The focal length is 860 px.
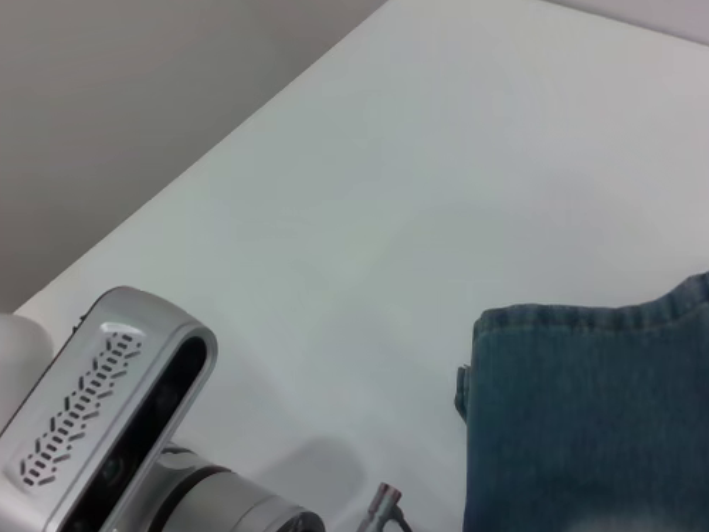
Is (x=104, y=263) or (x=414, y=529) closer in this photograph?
(x=414, y=529)

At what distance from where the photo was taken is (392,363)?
57.0 cm

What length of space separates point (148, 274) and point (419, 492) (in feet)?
1.258

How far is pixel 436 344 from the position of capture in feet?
1.851

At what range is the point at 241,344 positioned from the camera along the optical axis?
651 mm

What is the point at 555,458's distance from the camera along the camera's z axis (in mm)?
484

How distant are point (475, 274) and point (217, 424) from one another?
21.1cm

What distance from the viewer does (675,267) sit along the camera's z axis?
523mm

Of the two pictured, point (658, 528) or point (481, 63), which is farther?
point (481, 63)

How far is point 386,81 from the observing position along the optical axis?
789 mm

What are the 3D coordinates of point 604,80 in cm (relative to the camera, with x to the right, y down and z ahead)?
(18.5, -13.7, 64.5)

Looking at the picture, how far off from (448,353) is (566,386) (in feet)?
0.264

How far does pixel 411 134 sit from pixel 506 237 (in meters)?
0.162

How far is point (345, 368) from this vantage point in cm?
58.7

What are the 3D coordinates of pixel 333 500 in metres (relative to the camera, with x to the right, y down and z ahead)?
(-0.012, 0.142, 0.519)

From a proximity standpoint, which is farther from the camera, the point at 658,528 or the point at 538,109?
the point at 538,109

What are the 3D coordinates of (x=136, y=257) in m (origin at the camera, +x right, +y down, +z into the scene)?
(-0.206, -0.008, 0.809)

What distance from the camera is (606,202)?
0.578 meters

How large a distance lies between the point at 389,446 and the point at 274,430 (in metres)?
0.092

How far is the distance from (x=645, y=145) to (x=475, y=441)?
0.778ft

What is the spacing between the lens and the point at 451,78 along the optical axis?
2.425ft
